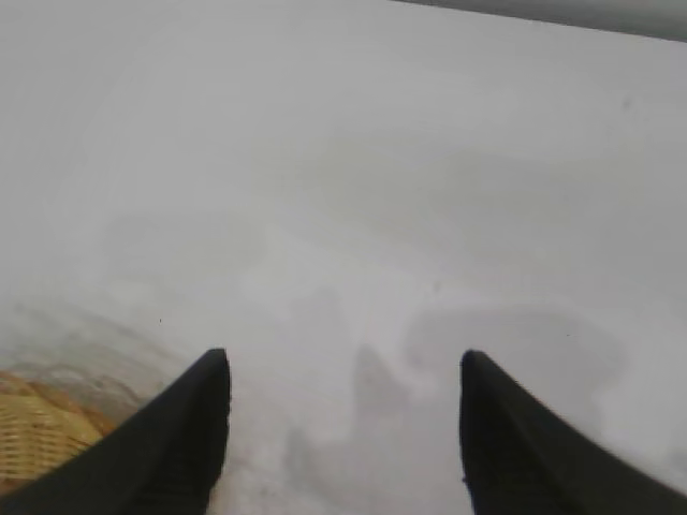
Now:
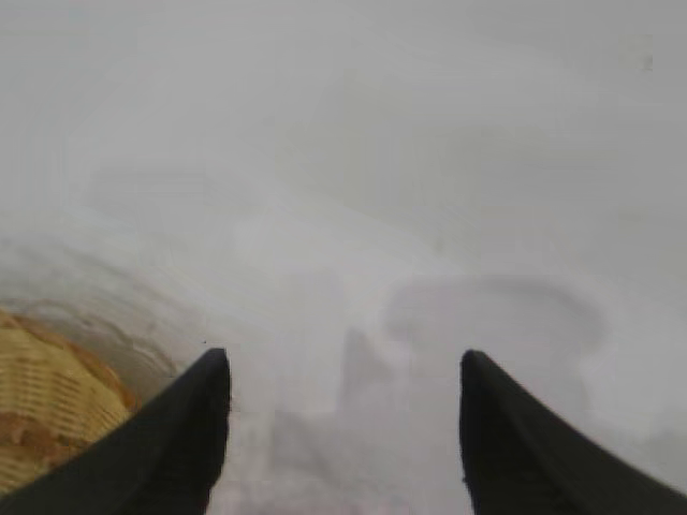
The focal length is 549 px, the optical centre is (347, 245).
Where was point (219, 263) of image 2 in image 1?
[224, 315]
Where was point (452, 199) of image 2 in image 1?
[447, 237]
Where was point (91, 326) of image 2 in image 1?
[103, 387]
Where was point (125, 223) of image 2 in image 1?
[131, 283]
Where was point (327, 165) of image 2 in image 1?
[324, 213]
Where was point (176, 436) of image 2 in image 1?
on the gripper
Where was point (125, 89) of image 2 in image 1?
[127, 154]
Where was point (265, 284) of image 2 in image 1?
[270, 333]
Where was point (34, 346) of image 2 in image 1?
[48, 410]
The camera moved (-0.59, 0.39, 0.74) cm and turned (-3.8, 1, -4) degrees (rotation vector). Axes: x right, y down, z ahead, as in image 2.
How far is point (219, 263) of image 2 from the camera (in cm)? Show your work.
In image 1: (224, 315)
Lens distortion: small
Corrected for the turn = (224, 315) rotated by (3.8, -1, 4) degrees = (211, 269)
Parallax in x = 211 − 219 = -8 px, too small to triangulate
Estimated depth ≈ 28.4 cm
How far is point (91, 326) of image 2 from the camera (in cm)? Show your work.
In image 1: (103, 387)
Lens distortion: small
Corrected for the turn = (103, 387) rotated by (3.8, -1, 4) degrees = (87, 332)
Parallax in y = 332 − 326 = 6 px, too small to triangulate
Estimated depth ≈ 27.7 cm
